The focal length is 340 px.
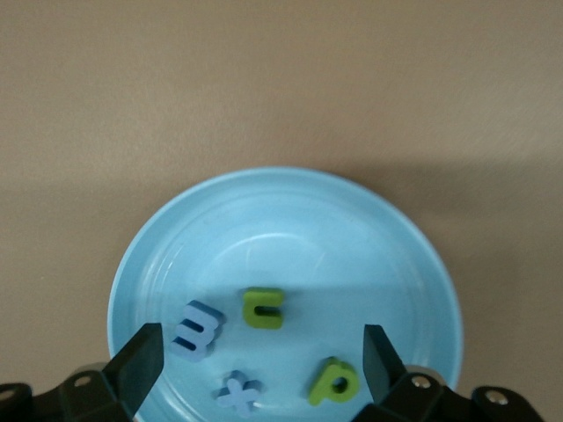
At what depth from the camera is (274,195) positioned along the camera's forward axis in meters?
0.20

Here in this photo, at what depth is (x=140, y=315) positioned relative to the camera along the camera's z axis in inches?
8.29

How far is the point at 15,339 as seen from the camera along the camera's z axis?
0.770ft

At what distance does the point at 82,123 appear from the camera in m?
0.21

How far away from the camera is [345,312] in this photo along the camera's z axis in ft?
0.68

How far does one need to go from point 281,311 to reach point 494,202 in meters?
0.14

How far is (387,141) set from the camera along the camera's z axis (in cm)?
19.6

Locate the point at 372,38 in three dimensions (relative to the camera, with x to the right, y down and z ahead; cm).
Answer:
(4.9, -9.9, 18.9)

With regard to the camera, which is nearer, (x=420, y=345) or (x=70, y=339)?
(x=420, y=345)

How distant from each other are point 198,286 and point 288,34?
159mm

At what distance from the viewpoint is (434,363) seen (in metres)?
0.19

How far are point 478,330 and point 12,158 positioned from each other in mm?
312

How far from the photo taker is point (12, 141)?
8.43 inches

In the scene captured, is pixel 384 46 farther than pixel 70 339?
No

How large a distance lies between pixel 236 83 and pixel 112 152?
0.09 metres

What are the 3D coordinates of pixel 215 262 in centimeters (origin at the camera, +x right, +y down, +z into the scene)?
(-4.3, 2.9, 21.0)

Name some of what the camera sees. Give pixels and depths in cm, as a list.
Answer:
- blue plate (290, 221): 20.2 cm
